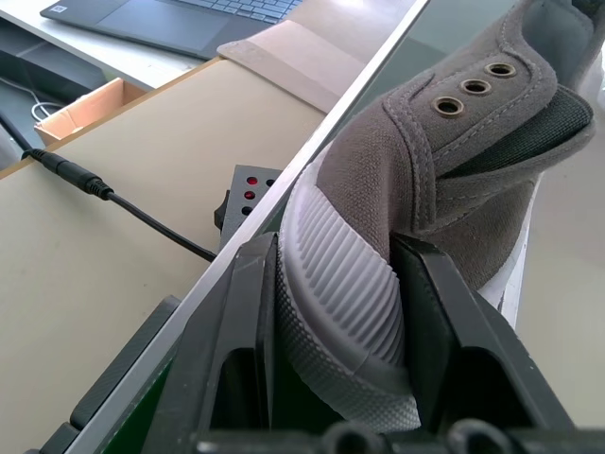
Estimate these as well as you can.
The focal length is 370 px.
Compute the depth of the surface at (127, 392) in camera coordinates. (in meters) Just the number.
0.10

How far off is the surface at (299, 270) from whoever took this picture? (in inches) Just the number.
3

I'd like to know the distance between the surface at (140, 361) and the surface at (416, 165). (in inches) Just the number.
4

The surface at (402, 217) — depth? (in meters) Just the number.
0.09

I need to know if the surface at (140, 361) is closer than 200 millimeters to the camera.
Yes.

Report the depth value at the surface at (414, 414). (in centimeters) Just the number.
7

